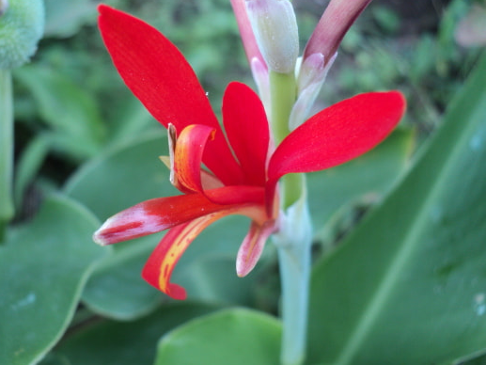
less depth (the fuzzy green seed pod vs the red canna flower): the red canna flower
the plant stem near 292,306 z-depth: 9.9 in
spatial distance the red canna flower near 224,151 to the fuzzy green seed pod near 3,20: 3.3 in
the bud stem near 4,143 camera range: 11.2 in
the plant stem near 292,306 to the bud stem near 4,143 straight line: 4.4 in
